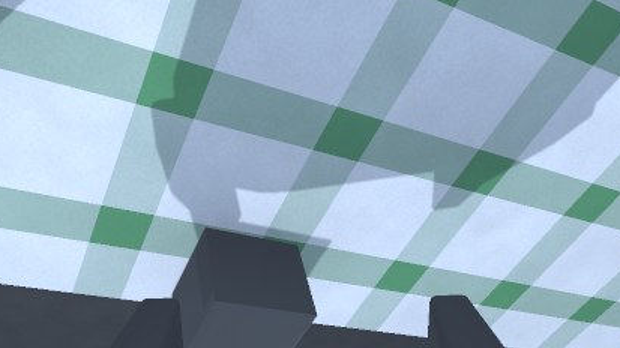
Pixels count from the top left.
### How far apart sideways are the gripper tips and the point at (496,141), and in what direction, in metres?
right: 0.05 metres

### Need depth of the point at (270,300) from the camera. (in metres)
0.16 metres

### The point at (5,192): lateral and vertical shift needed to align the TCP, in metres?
left: 0.07 metres, then up: 0.03 metres

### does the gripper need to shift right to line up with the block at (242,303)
no

